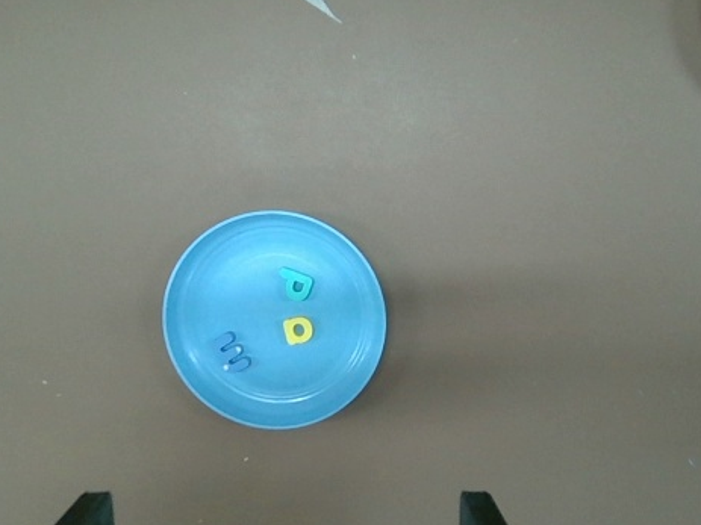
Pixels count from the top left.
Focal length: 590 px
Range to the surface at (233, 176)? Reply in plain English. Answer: The surface at (233, 176) sits about 20.6 in away.
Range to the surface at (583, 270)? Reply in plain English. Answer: The surface at (583, 270) sits about 21.1 in away.
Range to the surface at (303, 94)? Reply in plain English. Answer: The surface at (303, 94) sits about 20.3 in away.
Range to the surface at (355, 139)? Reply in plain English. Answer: The surface at (355, 139) sits about 20.5 in away.
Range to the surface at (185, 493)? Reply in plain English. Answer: The surface at (185, 493) sits about 22.0 in away.
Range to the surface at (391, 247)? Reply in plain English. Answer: The surface at (391, 247) sits about 20.9 in away.
